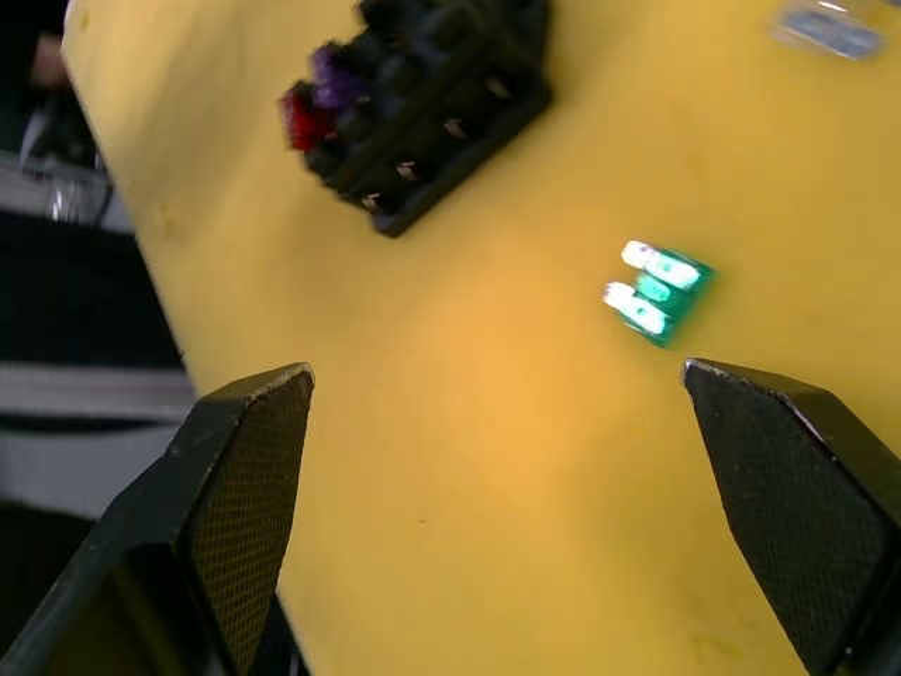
the red fuse at (307,123) width (metres) ... 0.012
the purple fuse at (339,85) depth from viewpoint (metres) ... 0.156
